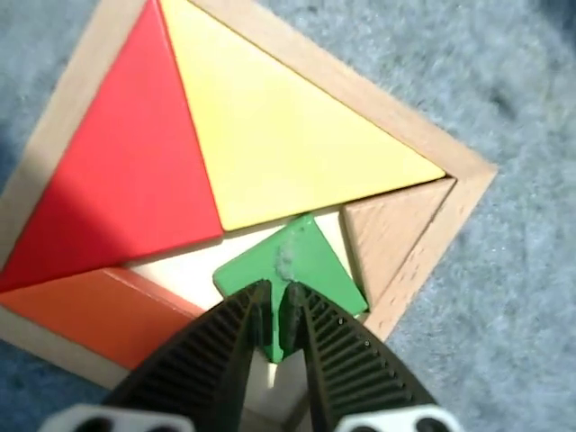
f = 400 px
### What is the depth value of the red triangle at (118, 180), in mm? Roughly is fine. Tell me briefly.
Somewhere near 115 mm.

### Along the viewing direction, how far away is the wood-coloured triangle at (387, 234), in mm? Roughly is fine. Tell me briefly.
Roughly 125 mm from the viewpoint.

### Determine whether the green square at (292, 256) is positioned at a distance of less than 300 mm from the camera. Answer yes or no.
yes

